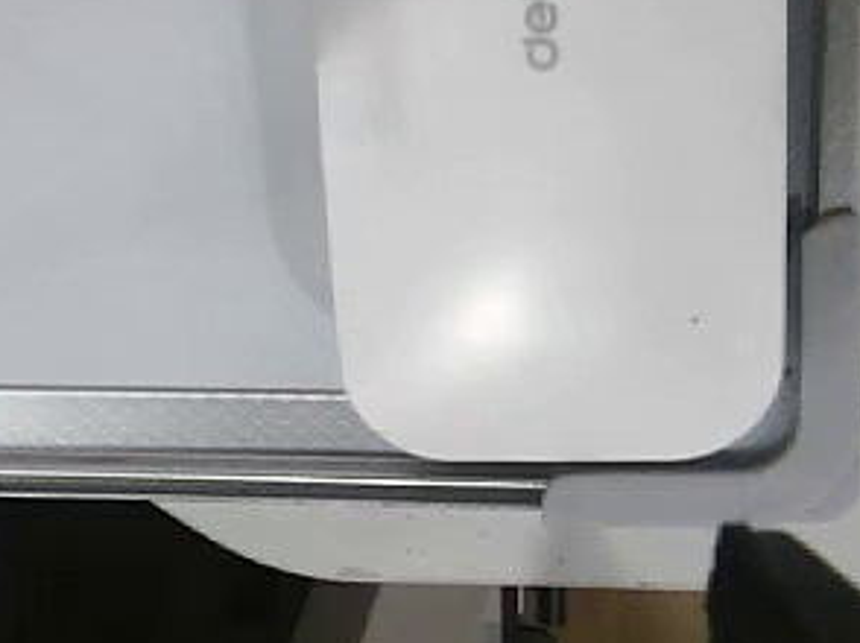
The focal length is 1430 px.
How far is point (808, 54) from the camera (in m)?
0.208
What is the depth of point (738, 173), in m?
0.185
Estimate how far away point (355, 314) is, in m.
0.198
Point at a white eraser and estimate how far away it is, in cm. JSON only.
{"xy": [566, 89], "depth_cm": 18.4}
